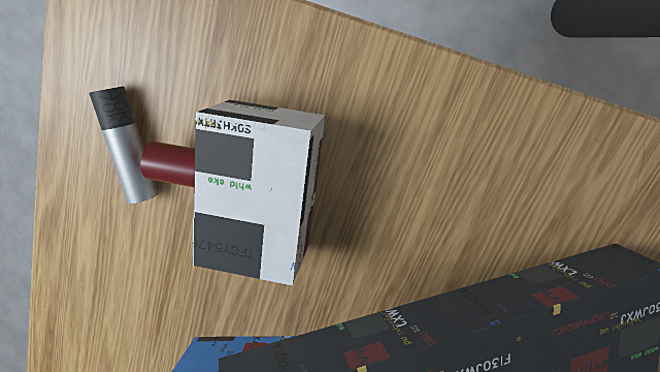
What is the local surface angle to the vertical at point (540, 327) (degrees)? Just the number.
65

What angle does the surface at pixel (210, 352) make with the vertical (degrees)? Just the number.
0

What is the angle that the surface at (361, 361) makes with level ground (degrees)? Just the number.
89

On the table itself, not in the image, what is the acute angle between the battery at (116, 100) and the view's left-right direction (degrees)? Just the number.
80

